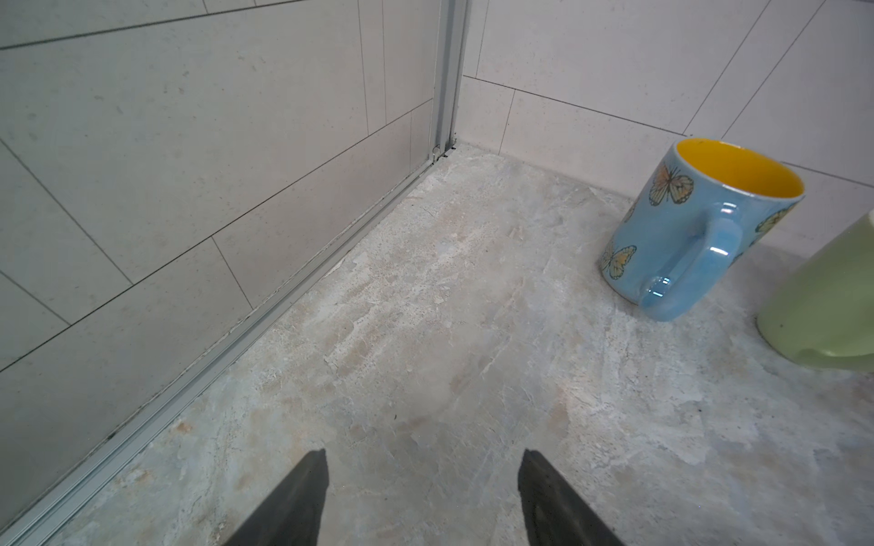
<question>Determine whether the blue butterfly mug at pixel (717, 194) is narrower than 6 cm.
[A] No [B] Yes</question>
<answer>[A]</answer>
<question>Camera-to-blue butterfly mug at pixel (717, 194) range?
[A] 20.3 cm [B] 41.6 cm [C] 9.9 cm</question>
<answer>[A]</answer>
